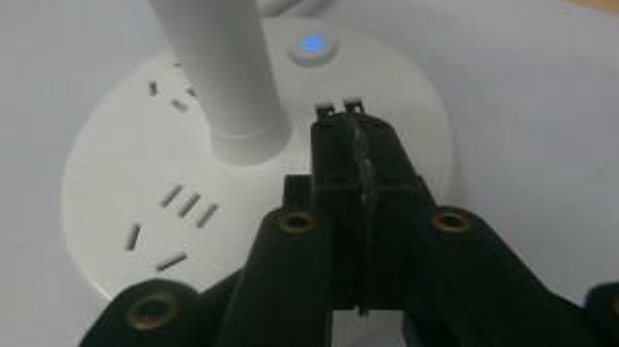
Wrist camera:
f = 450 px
[INFO] the blue-lit power button seen at (315, 46) width (real) (centimetres): 1.5
[INFO] the blue-lit power button seen at (315, 46) distance from viewpoint (centimetres): 15.1
